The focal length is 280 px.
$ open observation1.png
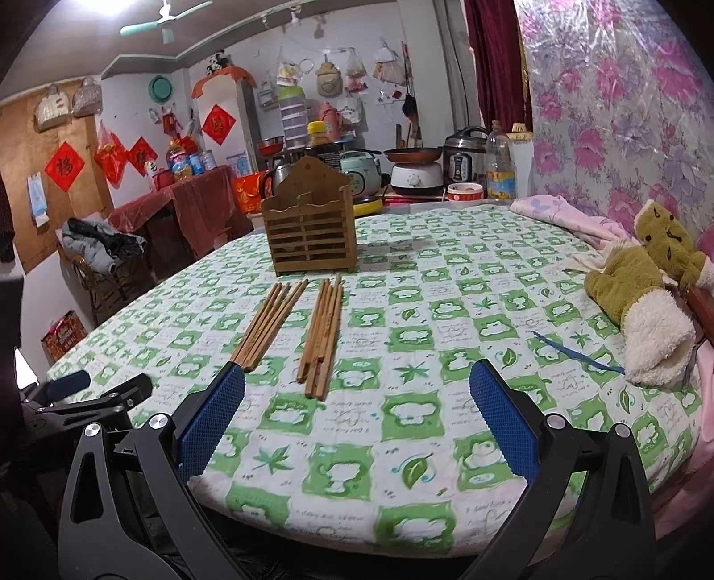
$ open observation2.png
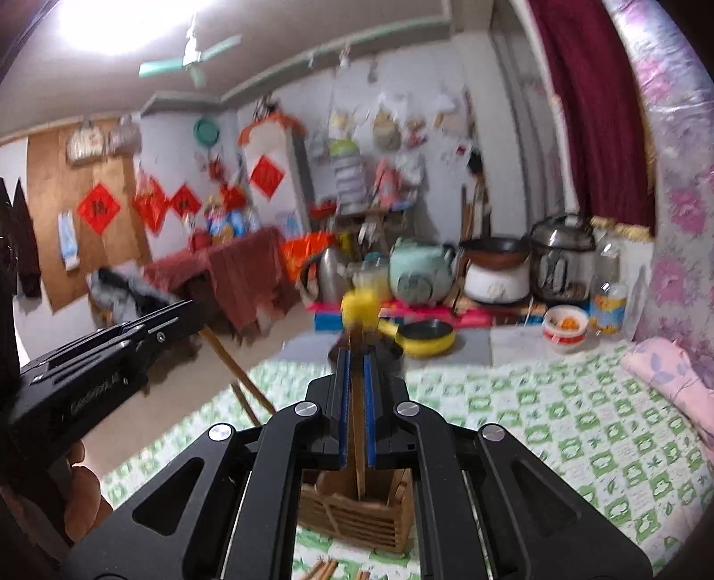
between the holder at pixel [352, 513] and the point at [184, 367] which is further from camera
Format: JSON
{"estimate": "point at [184, 367]"}
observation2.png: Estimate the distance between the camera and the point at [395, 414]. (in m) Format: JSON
{"estimate_m": 0.076}
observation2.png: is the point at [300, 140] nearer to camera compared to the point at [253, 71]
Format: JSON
{"estimate": false}
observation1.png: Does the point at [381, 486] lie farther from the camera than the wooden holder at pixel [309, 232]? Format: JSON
{"estimate": false}
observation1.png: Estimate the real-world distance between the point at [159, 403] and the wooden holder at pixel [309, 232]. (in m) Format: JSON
{"estimate_m": 0.333}
